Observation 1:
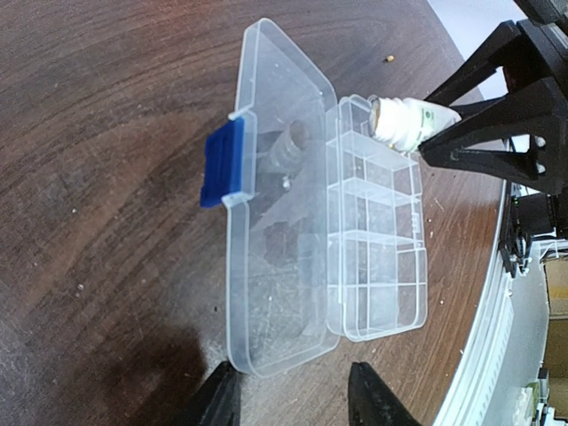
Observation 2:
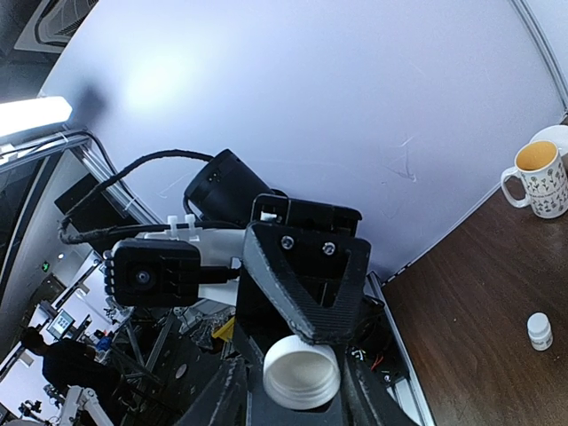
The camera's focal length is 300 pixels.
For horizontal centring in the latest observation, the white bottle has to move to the left.
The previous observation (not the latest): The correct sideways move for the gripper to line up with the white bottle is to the right.
